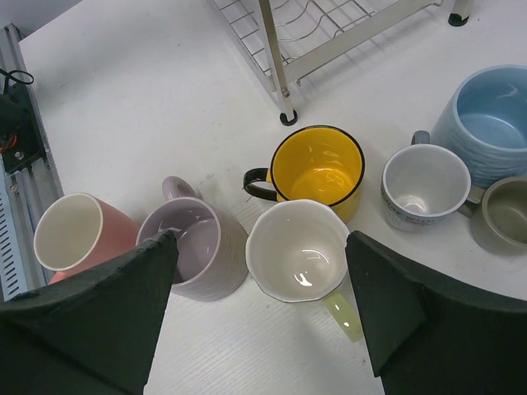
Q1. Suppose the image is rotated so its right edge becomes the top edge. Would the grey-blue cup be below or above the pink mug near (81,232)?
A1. above

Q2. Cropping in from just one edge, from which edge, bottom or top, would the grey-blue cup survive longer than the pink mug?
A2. bottom

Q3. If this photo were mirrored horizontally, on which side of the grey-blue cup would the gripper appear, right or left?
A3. right

